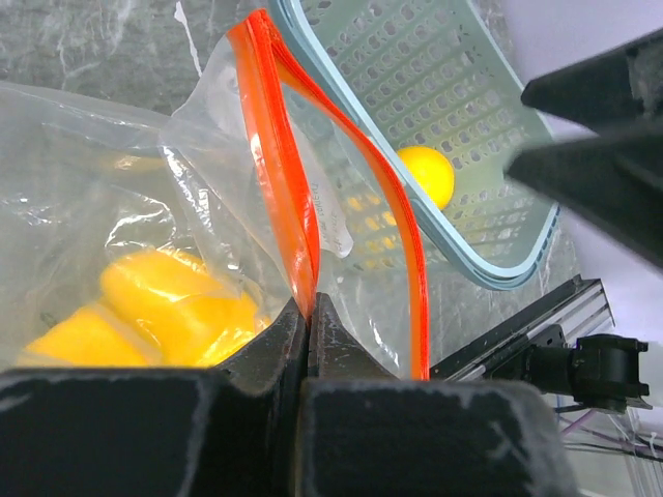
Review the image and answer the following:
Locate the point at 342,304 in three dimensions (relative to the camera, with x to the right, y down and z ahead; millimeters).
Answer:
(12, 55, 419)

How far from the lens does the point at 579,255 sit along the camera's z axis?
0.77m

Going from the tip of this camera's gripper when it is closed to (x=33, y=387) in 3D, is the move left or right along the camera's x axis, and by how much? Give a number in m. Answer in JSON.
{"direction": "left", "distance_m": 0.026}

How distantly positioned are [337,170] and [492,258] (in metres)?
0.17

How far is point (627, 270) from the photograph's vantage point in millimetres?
713

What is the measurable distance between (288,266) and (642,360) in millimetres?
507

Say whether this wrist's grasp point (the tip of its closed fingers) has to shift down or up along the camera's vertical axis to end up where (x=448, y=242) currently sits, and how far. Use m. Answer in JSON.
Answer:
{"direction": "up", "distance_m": 0.025}

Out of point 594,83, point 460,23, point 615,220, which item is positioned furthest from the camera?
point 460,23

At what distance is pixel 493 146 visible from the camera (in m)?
0.41

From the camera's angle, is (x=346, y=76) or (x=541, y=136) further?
(x=346, y=76)

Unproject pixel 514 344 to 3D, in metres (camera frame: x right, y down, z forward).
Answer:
(0.260, 0.131, 0.570)

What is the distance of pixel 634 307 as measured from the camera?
717mm

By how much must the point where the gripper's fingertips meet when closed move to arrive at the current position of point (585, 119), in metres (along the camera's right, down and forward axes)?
(0.139, -0.091, 0.071)

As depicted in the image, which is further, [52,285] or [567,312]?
[567,312]

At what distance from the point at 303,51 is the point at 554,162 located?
0.537ft

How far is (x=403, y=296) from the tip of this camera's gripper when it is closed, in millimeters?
329

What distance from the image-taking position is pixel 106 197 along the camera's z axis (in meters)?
0.31

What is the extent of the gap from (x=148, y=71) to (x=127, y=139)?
0.07 metres

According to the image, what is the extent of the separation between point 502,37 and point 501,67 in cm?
43.8

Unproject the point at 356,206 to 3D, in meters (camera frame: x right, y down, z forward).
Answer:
(0.023, -0.038, 0.348)

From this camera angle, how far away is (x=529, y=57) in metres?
0.75

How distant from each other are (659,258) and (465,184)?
319 mm

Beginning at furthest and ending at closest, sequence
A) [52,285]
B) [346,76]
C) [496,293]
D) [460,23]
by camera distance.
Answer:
1. [496,293]
2. [346,76]
3. [460,23]
4. [52,285]

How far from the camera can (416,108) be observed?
439 millimetres

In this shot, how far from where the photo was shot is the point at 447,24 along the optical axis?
370mm

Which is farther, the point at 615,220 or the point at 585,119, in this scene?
the point at 585,119

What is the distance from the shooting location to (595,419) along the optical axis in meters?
0.76
